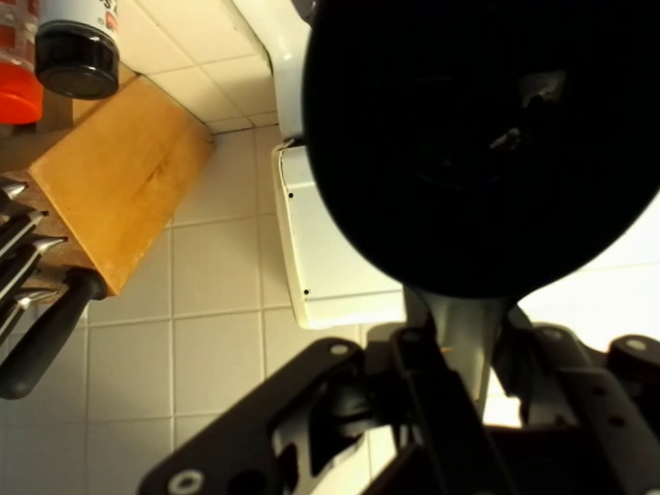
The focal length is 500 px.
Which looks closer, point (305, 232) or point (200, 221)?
point (305, 232)

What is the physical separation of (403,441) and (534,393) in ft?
0.12

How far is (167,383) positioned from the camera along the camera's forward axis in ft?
2.00

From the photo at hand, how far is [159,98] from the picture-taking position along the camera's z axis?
21.07 inches

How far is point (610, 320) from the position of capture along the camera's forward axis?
478 millimetres

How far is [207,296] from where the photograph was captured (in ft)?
2.01

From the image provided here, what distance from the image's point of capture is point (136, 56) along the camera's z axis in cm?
48.3

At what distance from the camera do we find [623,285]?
0.41m

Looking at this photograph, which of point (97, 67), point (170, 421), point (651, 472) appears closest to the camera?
point (651, 472)

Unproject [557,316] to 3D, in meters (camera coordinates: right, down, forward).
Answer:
(0.215, 0.065, 0.462)

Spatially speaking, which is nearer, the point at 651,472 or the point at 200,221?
the point at 651,472

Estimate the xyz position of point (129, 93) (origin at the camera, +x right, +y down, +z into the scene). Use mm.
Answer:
(-186, -144, 487)

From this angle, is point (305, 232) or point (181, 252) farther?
point (181, 252)

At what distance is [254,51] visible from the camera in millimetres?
489

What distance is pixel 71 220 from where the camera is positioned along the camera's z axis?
0.39 m

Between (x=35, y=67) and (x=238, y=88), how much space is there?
0.836 ft

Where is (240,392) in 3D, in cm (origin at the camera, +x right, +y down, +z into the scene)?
(-10.2, 16.7, 58.5)

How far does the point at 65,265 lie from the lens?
0.41 metres

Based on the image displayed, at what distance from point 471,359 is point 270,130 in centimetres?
53.3

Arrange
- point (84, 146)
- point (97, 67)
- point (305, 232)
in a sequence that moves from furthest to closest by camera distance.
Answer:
point (305, 232) > point (84, 146) > point (97, 67)

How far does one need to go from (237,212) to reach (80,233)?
0.772 ft

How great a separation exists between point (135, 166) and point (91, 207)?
0.249 feet

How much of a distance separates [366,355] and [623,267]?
368 millimetres
